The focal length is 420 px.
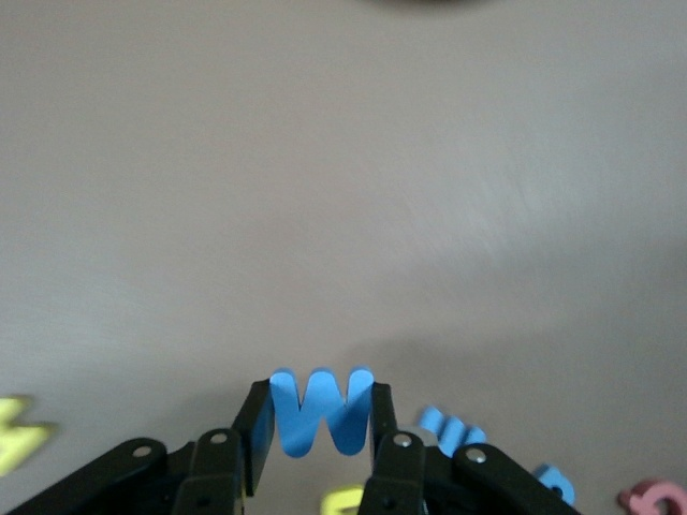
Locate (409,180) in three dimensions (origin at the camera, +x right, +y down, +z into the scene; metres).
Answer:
(0.037, -0.048, 0.248)

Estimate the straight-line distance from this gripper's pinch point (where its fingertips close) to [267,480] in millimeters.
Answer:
89

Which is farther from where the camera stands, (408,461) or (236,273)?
(236,273)

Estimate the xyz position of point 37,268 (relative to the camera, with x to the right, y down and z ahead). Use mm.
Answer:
(-170, 4, 226)

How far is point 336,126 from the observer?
0.248m

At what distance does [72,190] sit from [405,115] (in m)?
0.197

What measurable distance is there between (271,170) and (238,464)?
17.4 centimetres

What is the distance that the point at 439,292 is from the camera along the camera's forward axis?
0.243 m

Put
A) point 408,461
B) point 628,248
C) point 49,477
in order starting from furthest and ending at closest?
point 628,248
point 49,477
point 408,461

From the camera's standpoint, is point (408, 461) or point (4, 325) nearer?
point (408, 461)

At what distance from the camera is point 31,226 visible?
0.749 feet

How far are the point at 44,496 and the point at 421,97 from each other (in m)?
0.249

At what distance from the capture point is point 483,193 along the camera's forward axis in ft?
0.822

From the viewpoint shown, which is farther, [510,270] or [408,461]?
[510,270]

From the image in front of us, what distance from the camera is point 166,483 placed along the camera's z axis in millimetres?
105

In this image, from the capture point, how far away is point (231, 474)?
0.095 m

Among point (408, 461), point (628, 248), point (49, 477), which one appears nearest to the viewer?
point (408, 461)

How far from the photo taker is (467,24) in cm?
26.1

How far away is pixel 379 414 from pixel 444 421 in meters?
0.117

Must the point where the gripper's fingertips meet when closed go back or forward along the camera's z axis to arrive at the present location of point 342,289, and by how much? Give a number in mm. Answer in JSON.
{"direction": "forward", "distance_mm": 74}

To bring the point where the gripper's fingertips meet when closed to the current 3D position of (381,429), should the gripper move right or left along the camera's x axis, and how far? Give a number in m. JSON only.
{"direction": "right", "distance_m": 0.021}

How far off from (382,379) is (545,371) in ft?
0.318

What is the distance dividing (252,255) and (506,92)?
7.29 inches

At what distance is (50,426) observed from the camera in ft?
0.720

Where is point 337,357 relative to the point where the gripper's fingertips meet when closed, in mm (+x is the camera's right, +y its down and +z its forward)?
(5, -8, 70)

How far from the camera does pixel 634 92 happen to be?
0.265 meters

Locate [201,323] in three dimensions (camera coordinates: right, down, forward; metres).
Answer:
(-0.081, 0.034, 0.231)
